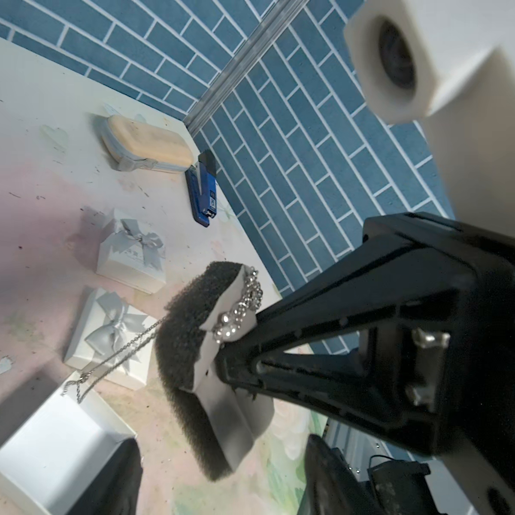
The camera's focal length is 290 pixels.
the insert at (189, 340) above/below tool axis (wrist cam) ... up: 31 mm
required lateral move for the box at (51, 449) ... left
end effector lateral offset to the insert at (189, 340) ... left: 10 mm
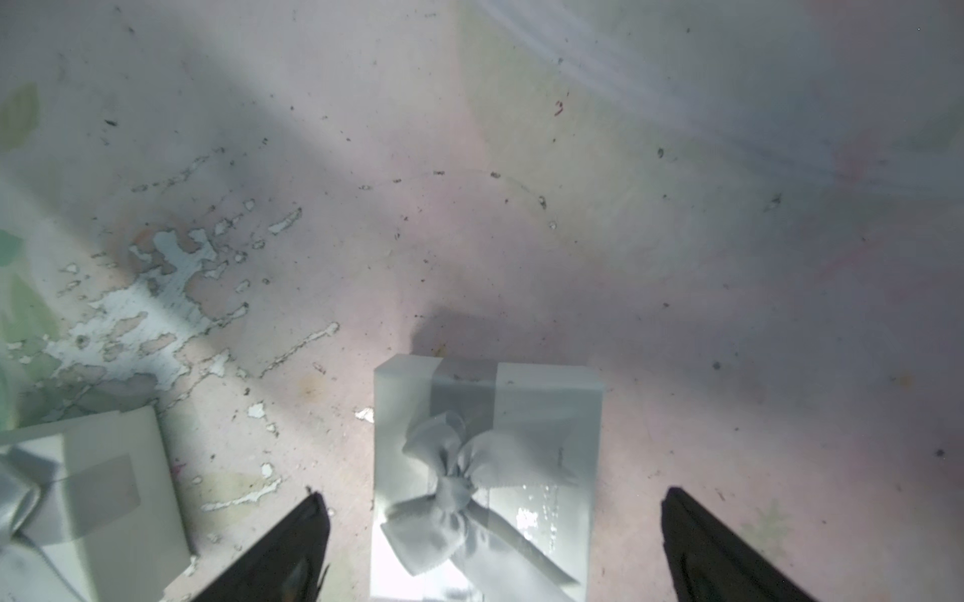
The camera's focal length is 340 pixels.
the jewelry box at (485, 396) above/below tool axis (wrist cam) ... up: 18 mm
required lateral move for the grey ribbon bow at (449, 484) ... left
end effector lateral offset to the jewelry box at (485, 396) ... left: 1 mm
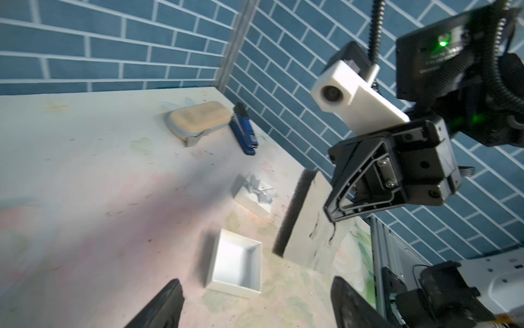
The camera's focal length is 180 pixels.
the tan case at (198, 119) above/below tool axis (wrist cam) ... up: 8 mm
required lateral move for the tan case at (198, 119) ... left
